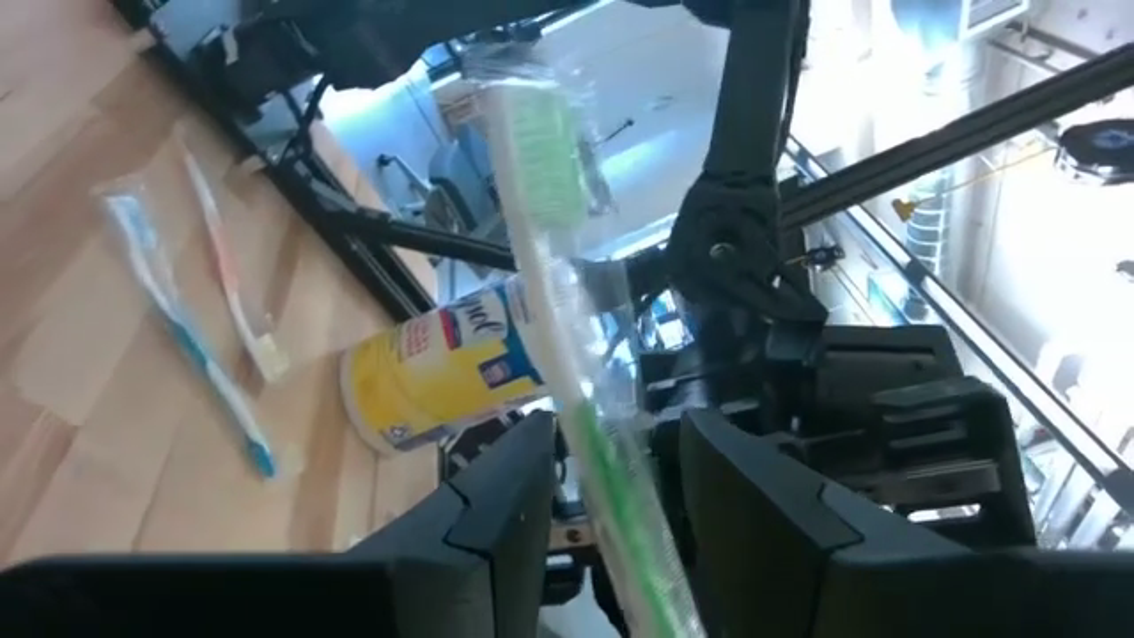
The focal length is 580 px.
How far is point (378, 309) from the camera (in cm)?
60.3
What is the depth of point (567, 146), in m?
0.12
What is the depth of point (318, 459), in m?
0.42
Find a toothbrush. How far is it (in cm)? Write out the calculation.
Location: (124, 206)
Edge pixels: (114, 195), (264, 476)
Apparent size = √((264 - 114)² + (476 - 195)²) = 319 px
Real size ≈ 18.5 cm
Depth = focal length × real size / apparent size = 580 × 18.5 / 319 = 33.6 cm
